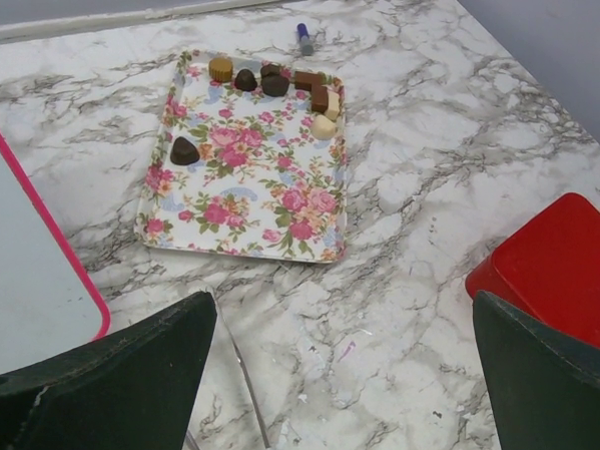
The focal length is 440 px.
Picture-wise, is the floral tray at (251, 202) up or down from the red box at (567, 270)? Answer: up
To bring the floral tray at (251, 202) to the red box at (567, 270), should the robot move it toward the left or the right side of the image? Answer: right
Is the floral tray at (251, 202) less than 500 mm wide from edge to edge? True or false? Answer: true
